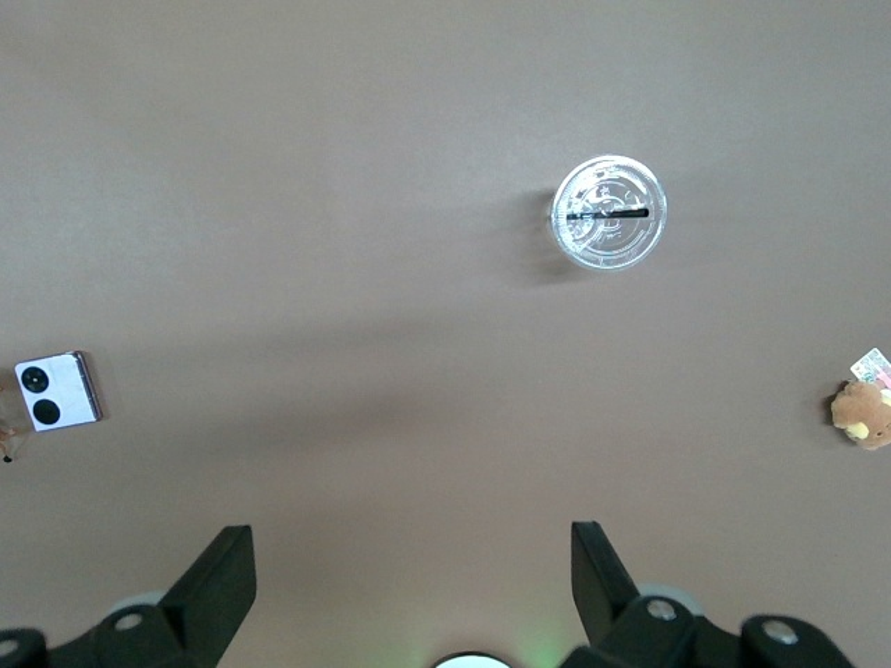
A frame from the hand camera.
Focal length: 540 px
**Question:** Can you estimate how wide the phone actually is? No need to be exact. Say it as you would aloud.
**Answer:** Eighty-two millimetres.

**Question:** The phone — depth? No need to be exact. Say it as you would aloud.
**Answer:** Six hundred twenty-one millimetres.

